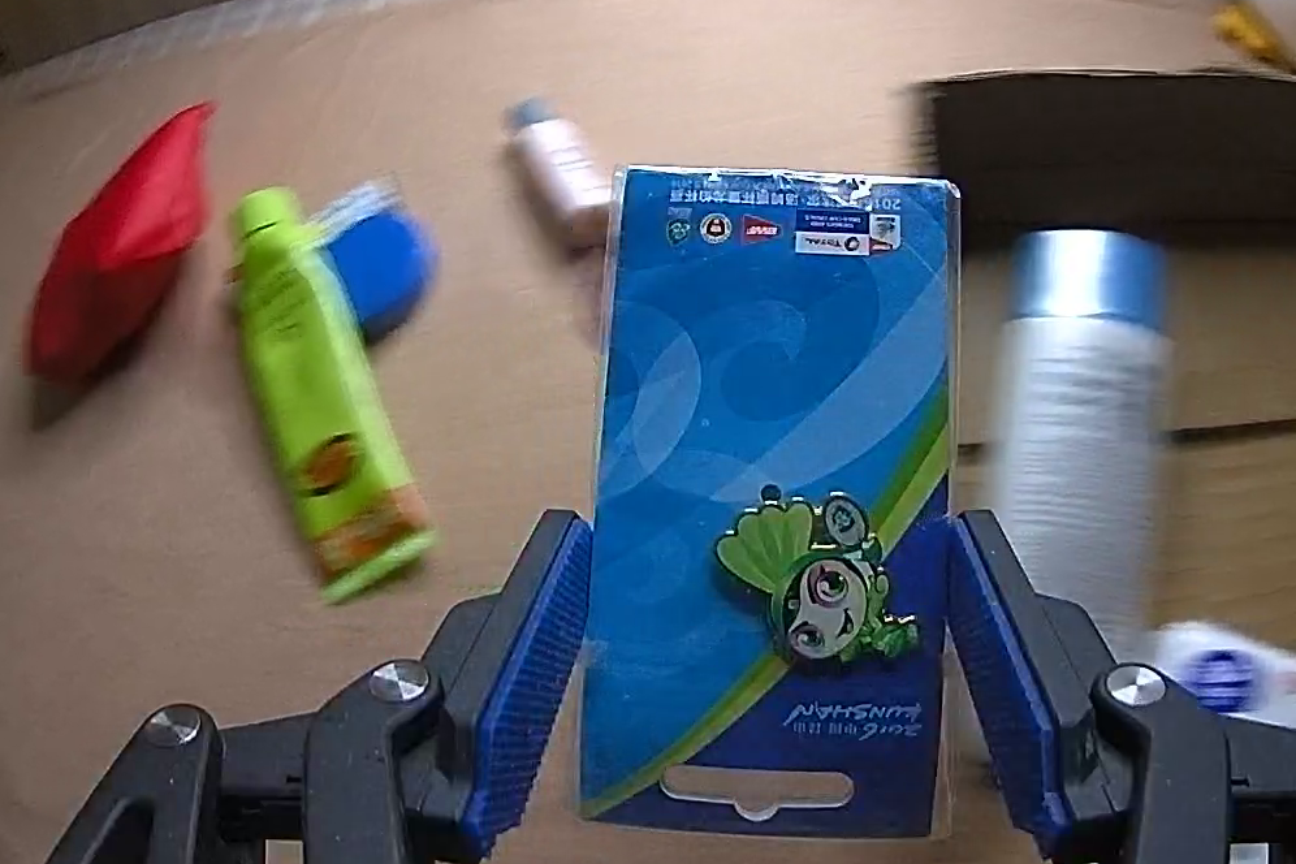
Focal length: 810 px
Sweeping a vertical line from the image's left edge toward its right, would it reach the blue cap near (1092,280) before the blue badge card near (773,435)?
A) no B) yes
A)
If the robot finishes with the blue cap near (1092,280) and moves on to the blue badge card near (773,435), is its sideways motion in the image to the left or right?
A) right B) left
B)
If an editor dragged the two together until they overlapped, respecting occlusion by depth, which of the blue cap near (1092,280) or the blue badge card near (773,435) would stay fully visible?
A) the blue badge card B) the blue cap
A)
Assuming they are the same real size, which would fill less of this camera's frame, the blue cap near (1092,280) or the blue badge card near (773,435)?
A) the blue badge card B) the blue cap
B)
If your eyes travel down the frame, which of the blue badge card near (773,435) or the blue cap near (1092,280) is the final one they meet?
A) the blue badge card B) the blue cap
A)
